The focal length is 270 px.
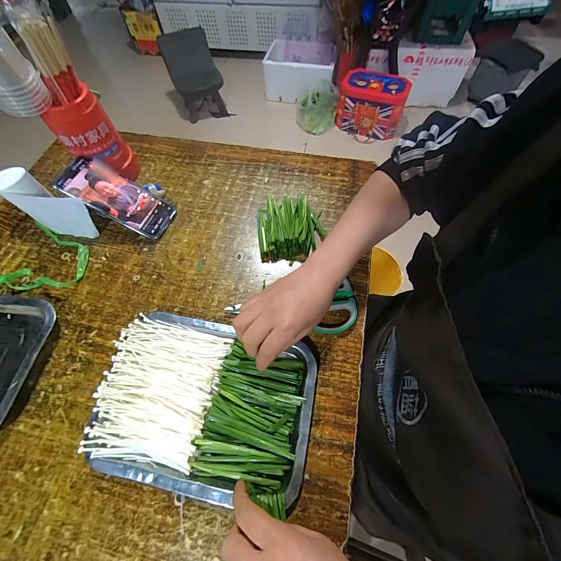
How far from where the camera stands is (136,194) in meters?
0.458

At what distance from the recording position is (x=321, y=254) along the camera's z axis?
338 millimetres

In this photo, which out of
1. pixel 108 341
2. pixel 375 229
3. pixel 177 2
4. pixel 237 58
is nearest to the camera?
pixel 375 229

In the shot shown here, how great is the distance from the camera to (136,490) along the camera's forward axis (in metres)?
0.302

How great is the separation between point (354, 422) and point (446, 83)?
1.800m

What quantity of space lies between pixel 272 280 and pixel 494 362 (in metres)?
0.287

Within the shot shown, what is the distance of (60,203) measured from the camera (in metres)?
0.426

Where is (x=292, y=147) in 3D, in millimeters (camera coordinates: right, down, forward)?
(73, -801, 1625)

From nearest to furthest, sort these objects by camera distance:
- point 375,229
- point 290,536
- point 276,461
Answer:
point 290,536 → point 276,461 → point 375,229

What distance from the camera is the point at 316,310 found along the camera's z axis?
1.016 ft

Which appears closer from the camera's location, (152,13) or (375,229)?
(375,229)

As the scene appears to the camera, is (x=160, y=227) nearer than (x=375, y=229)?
No

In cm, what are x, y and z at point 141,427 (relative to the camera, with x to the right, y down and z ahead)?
(-16.3, 17.2, 31.7)

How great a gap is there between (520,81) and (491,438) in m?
1.845

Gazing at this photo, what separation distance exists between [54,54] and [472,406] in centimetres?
60.5

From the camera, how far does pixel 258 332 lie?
0.996 feet

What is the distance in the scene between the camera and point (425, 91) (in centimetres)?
142.4

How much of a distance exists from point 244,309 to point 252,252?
0.149 meters

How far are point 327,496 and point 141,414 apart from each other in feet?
0.759

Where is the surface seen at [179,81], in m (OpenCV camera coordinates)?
(-0.516, -1.019, 1.382)

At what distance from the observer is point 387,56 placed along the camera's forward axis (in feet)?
4.173

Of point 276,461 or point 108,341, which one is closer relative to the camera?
point 276,461

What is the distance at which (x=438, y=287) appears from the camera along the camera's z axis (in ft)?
0.774
